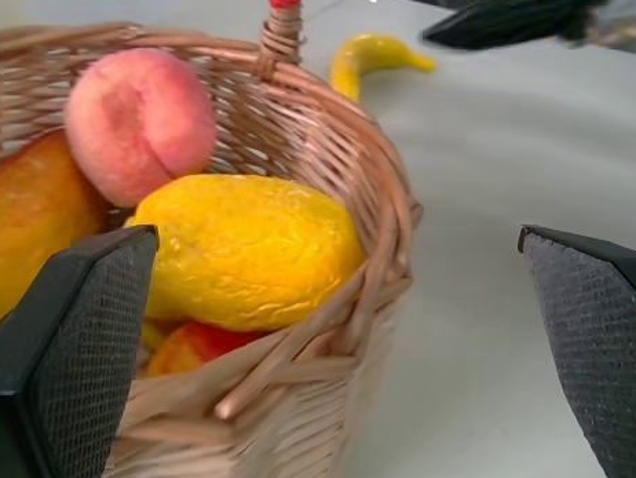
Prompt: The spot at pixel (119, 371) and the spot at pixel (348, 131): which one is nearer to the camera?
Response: the spot at pixel (119, 371)

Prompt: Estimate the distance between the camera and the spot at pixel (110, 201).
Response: approximately 22.2 centimetres

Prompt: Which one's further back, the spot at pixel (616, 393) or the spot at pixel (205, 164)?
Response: the spot at pixel (205, 164)

